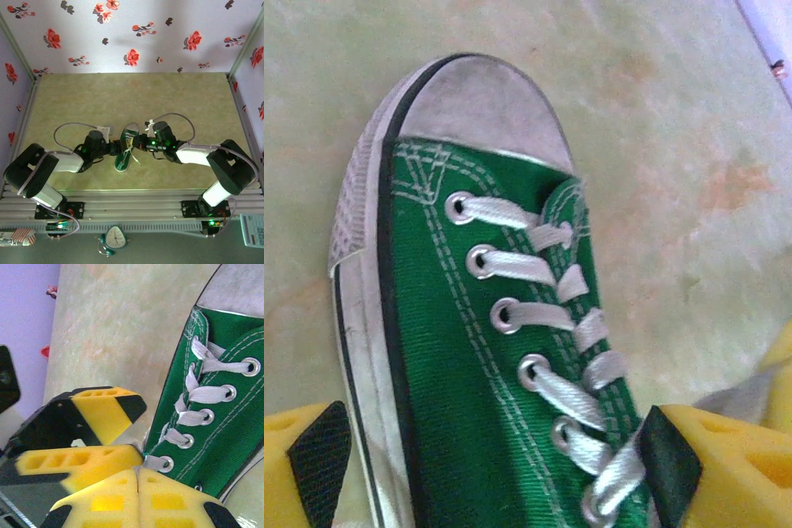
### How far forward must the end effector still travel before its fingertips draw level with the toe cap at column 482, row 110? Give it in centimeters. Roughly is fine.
8 cm

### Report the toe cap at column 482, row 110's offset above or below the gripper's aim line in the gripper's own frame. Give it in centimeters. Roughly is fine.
up by 5 cm

